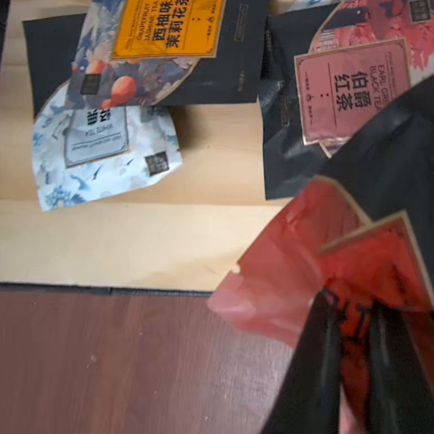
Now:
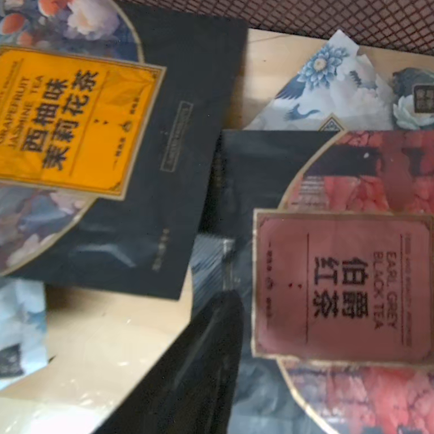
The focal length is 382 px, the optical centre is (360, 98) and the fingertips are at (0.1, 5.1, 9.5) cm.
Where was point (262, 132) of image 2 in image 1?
[293, 12]
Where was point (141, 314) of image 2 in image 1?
[230, 142]
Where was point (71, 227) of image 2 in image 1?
[188, 75]
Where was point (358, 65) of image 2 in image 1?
out of view
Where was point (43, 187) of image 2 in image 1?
[168, 57]
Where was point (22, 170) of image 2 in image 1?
[155, 50]
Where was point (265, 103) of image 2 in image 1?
[292, 2]
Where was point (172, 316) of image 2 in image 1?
[250, 140]
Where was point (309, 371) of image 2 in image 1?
[338, 145]
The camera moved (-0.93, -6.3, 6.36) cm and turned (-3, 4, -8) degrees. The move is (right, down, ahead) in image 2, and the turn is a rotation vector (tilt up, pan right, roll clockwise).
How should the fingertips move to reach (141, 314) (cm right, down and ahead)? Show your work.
Match in image 1: (230, 142)
Lens distortion: small
With the camera's turn undone = (230, 142) rotated by (3, -4, 8) degrees = (196, 102)
Parallax in y = 102 − 314 = -212 px
Pixels from centre = 102 − 98 = 4 px
Depth = (focal length × move down − pixels from centre × move ahead) / parallax = (382 × (-6.3) − 4 × 6.36) / (-212) = (-2406.6 − 25.44) / (-212) = -2432.04 / (-212) = 11.5 cm
Right of the camera ≈ -6.6 cm
Down from the camera ≈ 6.1 cm
Offset = (right, down, depth) − fingertips = (-6.6, 6.1, 11.5) − (0.1, 5.1, 9.5) = (-6.7, 1.0, 2.0) cm
If I closed now, would that point be between the fingertips? no
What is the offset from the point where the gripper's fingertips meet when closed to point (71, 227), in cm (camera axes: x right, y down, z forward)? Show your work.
Match in image 1: (188, 75)
Lens distortion: small
With the camera's turn undone = (188, 75) rotated by (3, -4, 8) degrees = (160, 27)
Parallax in y = 27 − 227 = -200 px
Pixels from centre = 27 − 98 = -71 px
Depth = (focal length × move down − pixels from centre × move ahead) / parallax = (382 × (-6.3) − (-71) × 6.36) / (-200) = (-2406.6 − (-451.56)) / (-200) = -1955.04 / (-200) = 9.8 cm
Right of the camera ≈ -7.4 cm
Down from the camera ≈ 3.1 cm
Offset = (right, down, depth) − fingertips = (-7.4, 3.1, 9.8) − (0.1, 5.1, 9.5) = (-7.5, -2.0, 0.3) cm
If I closed now, would that point be between the fingertips? no
